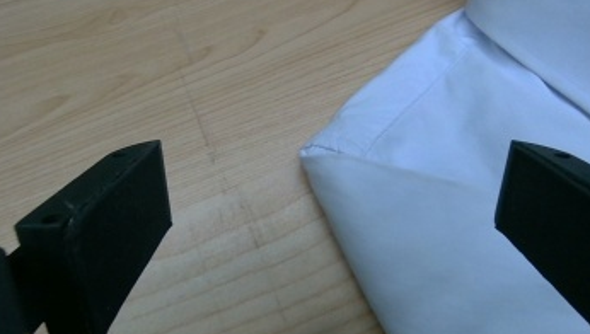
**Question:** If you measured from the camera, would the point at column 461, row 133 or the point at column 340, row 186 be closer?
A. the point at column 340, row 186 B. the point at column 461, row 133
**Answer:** A. the point at column 340, row 186

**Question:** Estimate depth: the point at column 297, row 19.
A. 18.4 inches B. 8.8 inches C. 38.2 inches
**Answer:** B. 8.8 inches

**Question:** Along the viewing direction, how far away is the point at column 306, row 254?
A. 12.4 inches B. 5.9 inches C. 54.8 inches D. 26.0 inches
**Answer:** B. 5.9 inches

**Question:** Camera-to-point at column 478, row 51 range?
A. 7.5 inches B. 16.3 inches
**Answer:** A. 7.5 inches

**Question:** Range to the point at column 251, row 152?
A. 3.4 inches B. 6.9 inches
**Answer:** B. 6.9 inches

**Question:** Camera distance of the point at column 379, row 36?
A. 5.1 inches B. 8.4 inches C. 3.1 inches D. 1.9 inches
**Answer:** B. 8.4 inches

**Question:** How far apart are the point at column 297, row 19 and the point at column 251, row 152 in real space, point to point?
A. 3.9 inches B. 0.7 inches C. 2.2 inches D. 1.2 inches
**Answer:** A. 3.9 inches

